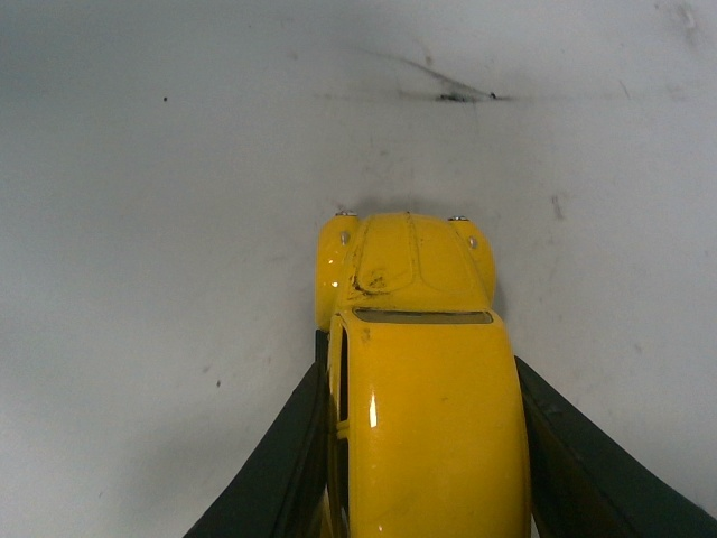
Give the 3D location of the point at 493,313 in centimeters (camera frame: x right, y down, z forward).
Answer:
(2.8, 0.8, 9.4)

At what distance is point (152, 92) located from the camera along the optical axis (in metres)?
0.147

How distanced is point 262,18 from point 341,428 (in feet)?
0.511

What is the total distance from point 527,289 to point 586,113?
8.4 centimetres

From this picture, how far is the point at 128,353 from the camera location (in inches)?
4.44

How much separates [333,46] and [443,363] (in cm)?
13.6

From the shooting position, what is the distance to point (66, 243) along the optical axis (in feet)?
0.402

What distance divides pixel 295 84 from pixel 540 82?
0.096 m

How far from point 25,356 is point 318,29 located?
0.478ft

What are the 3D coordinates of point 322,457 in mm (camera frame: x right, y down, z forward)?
(-7, 33, 81)

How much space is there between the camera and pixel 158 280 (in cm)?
12.2

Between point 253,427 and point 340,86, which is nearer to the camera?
point 253,427

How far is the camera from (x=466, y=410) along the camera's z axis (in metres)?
0.077

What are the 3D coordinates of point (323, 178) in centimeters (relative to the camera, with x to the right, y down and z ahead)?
(-1.1, -3.0, 14.2)

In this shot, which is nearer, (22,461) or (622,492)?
(622,492)

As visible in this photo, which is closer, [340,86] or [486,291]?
[486,291]

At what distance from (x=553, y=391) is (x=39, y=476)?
112mm

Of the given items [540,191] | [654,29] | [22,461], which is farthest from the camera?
[654,29]

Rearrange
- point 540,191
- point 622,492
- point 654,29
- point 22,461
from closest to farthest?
1. point 622,492
2. point 22,461
3. point 540,191
4. point 654,29

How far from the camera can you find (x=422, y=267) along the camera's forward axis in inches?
3.89

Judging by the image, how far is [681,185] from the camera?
0.526 feet

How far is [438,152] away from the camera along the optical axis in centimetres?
15.3

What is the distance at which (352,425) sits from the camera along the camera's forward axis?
3.04 inches
